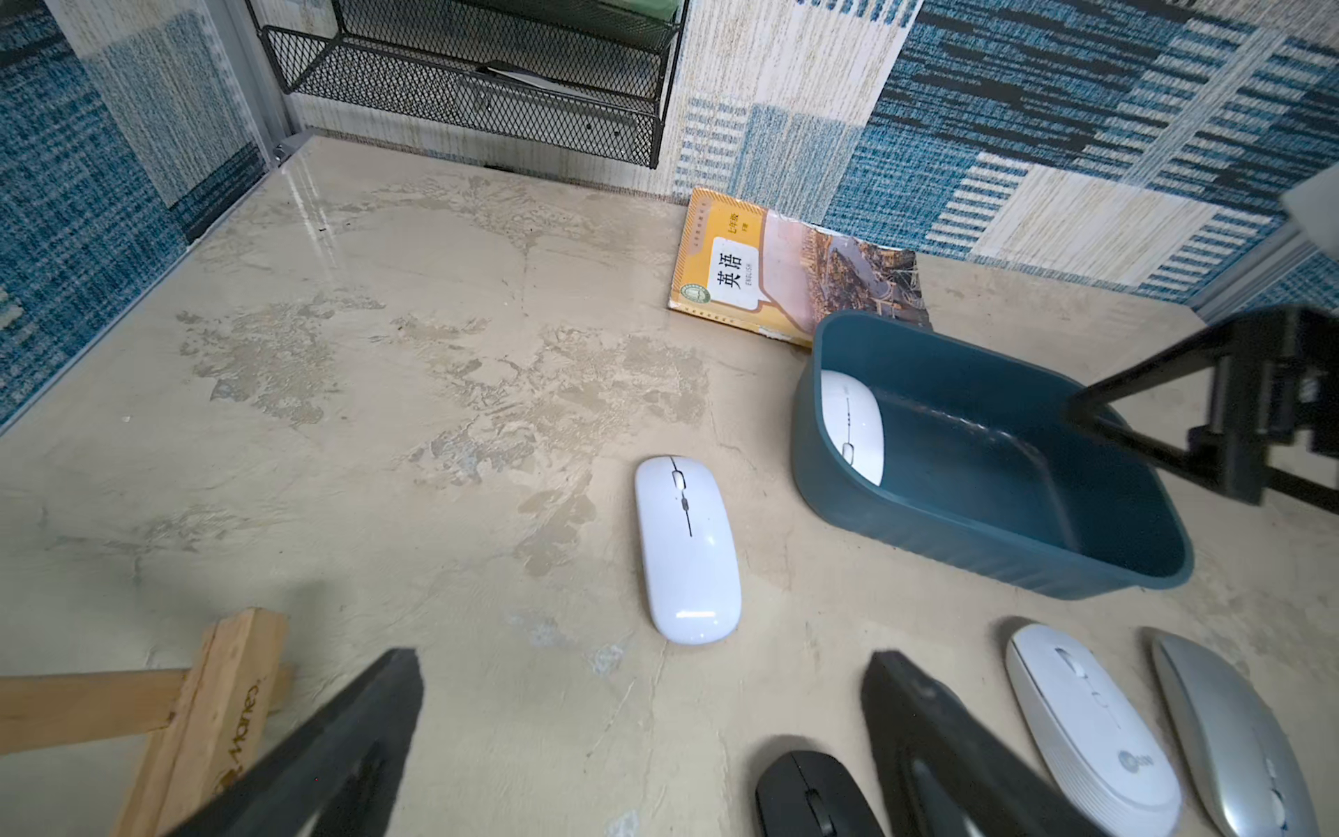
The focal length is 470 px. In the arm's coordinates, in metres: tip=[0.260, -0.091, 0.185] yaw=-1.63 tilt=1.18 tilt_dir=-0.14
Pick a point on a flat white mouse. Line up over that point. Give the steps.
Flat white mouse: at (689, 549)
Spot straight below the gripper: (579, 762)
Gap right in the picture ≈ 0.052 m
Gap up in the picture ≈ 0.091 m
Picture right, in the arm's axes = (cos(yaw), sin(yaw)) = (cos(-1.63), sin(-1.63)) = (-0.059, -0.998)
Picture up, in the arm's axes = (-sin(yaw), cos(yaw)) = (0.998, -0.059)
Move = gap right * picture right + gap up * picture up = 0.052 * (-0.059, -0.998) + 0.091 * (0.998, -0.059) = (0.088, -0.057) m
Goal = tip + move = (0.260, -0.091) + (0.088, -0.057) = (0.348, -0.148) m
Distance to move = sqrt(0.088^2 + (-0.057)^2) = 0.105 m
Lined up before the move (within 0.02 m)? 0.105 >= 0.02, so no
